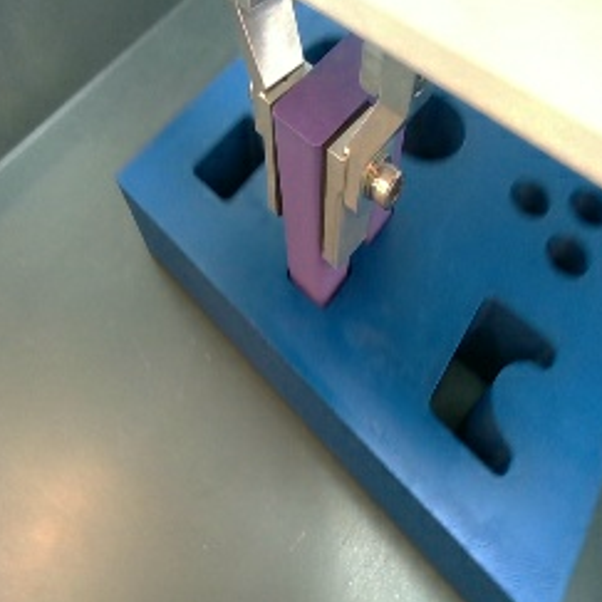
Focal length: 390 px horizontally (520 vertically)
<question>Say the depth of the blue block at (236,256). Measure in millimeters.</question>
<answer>Looks like 172 millimeters.</answer>
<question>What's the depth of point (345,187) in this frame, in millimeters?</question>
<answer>Its depth is about 117 millimeters.</answer>
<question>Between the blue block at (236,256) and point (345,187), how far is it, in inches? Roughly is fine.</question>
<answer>About 3 inches.</answer>
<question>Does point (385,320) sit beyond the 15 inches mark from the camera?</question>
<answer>No</answer>
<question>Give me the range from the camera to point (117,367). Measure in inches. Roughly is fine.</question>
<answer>Looks like 8 inches.</answer>
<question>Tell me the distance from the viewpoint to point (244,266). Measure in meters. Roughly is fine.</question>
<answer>That's 0.17 meters.</answer>
